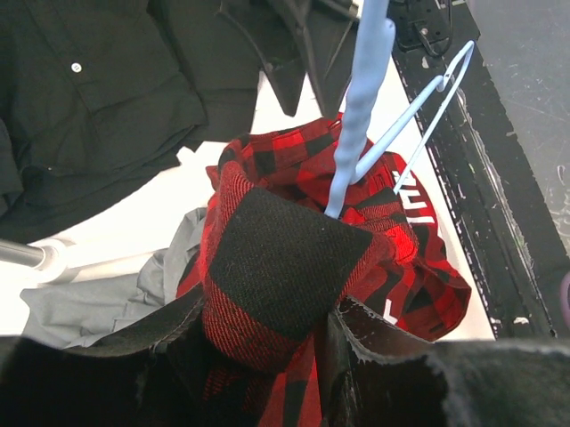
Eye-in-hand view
depth check: the shirt at (276, 267) beyond the spot at pixel (483, 165)? Yes or no? -> No.
Which has the larger depth value, the spot at pixel (257, 26) or the spot at pixel (91, 18)? Use a full sentence. -> Of the spot at pixel (257, 26) and the spot at pixel (91, 18), the one farther from the camera is the spot at pixel (91, 18).
How far apart, point to point, are the shirt at (276, 267) and the spot at pixel (91, 18)? Round it. Use a full sentence. -> Measured point to point, the shirt at (276, 267) and the spot at pixel (91, 18) are 52 cm apart.
Which one is deeper in the image, the spot at pixel (113, 267) or the spot at pixel (287, 236)? Use a full sentence. -> Given the spot at pixel (287, 236) and the spot at pixel (113, 267), the farther one from the lens is the spot at pixel (113, 267).
